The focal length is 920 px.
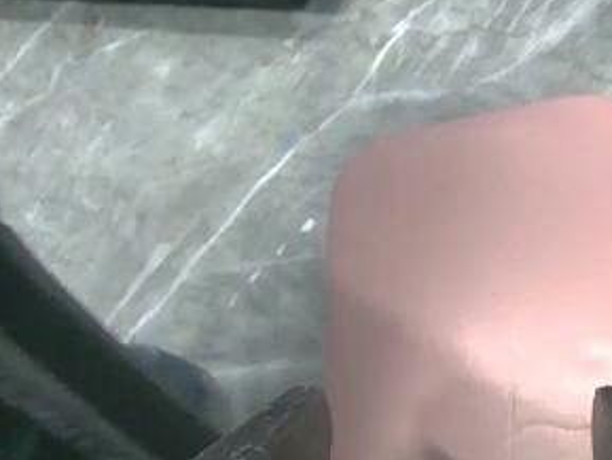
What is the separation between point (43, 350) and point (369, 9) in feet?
0.44

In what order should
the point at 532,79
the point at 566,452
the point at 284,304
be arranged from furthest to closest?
the point at 284,304
the point at 532,79
the point at 566,452

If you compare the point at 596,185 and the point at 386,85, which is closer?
the point at 596,185

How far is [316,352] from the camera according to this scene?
0.23 metres

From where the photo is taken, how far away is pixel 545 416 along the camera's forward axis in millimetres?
152

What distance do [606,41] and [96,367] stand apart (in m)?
0.13

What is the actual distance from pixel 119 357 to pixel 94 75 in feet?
0.56

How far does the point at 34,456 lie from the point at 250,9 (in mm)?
183

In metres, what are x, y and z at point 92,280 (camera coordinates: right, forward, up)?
(-0.063, 0.298, -0.016)

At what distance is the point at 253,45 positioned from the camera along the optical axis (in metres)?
0.29

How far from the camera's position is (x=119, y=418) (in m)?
0.18

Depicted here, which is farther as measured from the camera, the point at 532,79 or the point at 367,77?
the point at 367,77

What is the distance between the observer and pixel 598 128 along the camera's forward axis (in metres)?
0.17

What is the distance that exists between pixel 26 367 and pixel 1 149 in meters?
0.23

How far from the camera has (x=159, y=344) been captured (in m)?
0.27

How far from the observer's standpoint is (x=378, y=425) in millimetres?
170

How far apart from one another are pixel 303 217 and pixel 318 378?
4.5 cm

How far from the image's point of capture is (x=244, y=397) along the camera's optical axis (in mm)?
242

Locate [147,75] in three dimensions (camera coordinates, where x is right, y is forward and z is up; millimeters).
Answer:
(-49, 316, 49)

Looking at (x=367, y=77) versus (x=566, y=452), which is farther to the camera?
(x=367, y=77)

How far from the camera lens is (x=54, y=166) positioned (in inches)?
13.09

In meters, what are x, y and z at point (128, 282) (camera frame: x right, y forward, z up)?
(-0.051, 0.287, -0.016)

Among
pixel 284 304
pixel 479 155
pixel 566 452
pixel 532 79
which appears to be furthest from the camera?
pixel 284 304
